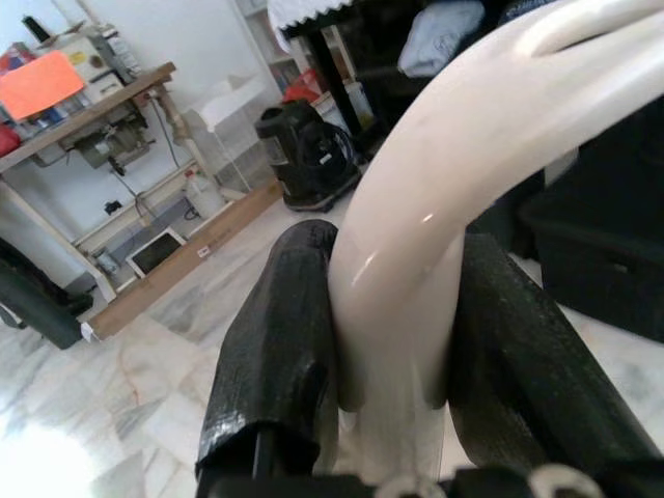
Point (447, 361) closer than 10 centimeters to the lens?
(1) Yes
(2) No
1
What's the camera depth reading for point (355, 389)?
(1) 7.0 centimeters
(2) 10.5 centimeters
1
Less than 3 centimeters between the lens and point (352, 304)?
(1) No
(2) Yes
1
